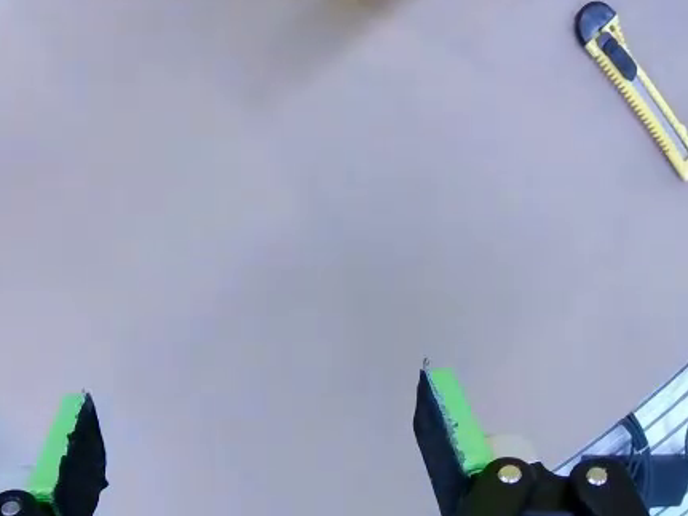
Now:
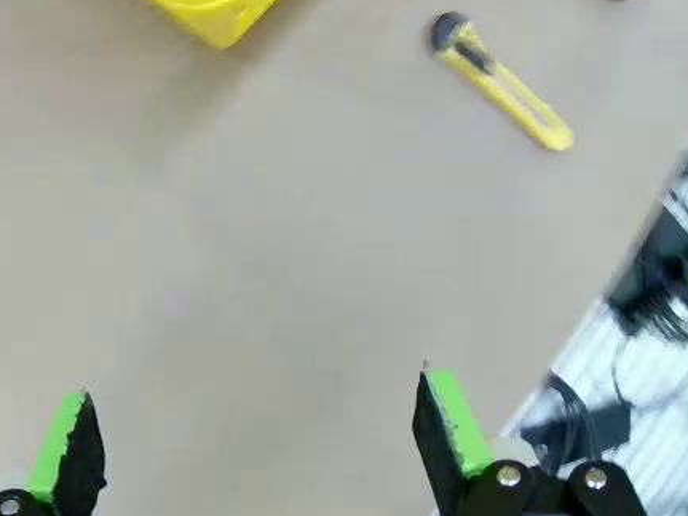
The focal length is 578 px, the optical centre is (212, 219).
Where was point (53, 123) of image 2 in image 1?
[163, 48]
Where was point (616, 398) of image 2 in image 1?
[682, 450]
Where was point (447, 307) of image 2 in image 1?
[532, 320]
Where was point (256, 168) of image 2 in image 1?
[363, 130]
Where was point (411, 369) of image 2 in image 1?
[478, 375]
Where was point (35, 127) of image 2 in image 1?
[145, 49]
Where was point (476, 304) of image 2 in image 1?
[562, 324]
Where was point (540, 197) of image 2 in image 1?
[657, 226]
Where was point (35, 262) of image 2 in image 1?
[125, 185]
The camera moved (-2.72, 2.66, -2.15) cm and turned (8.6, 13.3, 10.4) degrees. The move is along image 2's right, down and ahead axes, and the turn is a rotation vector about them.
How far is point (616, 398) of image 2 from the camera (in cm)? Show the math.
Same point in image 1: (682, 450)
Lens distortion: too large to triangulate
Depth by eye ≈ 53.6 cm
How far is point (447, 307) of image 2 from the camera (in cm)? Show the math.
Same point in image 1: (532, 320)
Lens distortion: too large to triangulate
Depth by eye ≈ 41.5 cm
